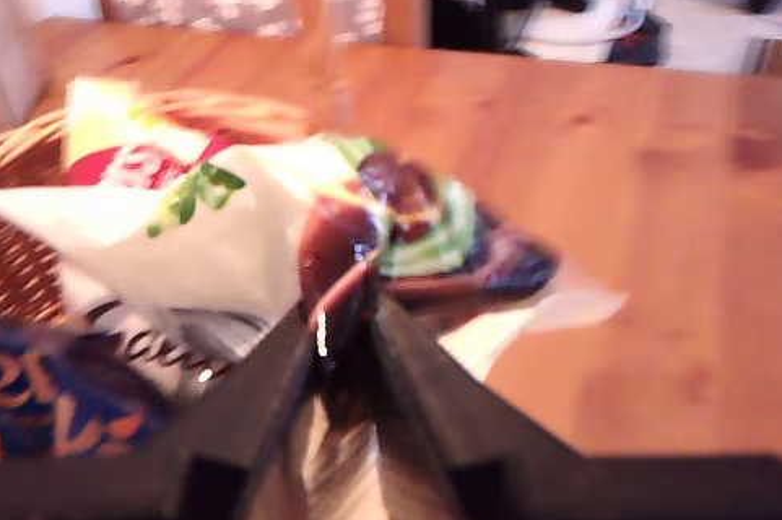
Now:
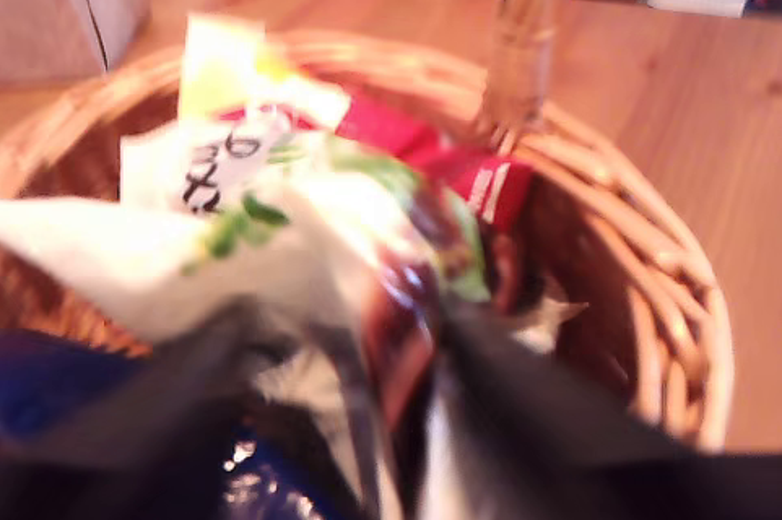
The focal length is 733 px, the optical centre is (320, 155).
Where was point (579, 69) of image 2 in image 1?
[428, 109]
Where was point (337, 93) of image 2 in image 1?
[199, 135]
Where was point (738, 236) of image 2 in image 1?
[543, 237]
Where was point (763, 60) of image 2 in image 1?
[573, 95]
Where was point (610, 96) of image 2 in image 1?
[452, 131]
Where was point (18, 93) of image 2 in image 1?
out of view
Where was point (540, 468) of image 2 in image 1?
on the gripper
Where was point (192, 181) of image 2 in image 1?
hidden
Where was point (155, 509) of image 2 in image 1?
on the gripper
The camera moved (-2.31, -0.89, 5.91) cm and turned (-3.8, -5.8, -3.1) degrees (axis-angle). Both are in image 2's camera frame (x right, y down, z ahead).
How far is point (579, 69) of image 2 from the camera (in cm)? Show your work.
Match in image 1: (428, 109)
Lens distortion: small
Corrected for the turn = (428, 109) rotated by (3.8, 5.8, 3.1) degrees = (510, 67)
Disparity in x = 510 - 579 = -69 px
Pixels from centre = 510 - 320 = 190 px
Depth = (focal length · move right - pixels from centre · move ahead) / disparity = (733 · (-2.31) - 190 · 5.91) / (-69) = (-1693.23 - 1122.9) / (-69) = -2816.13 / (-69) = 40.8 cm
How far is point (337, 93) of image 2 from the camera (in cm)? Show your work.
Match in image 1: (199, 135)
Lens distortion: small
Corrected for the turn = (199, 135) rotated by (3.8, 5.8, 3.1) degrees = (276, 82)
Disparity in x = 276 - 337 = -61 px
Pixels from centre = 276 - 320 = -44 px
Depth = (focal length · move right - pixels from centre · move ahead) / disparity = (733 · (-2.31) - (-44) · 5.91) / (-61) = (-1693.23 - (-260.04)) / (-61) = -1433.19 / (-61) = 23.5 cm
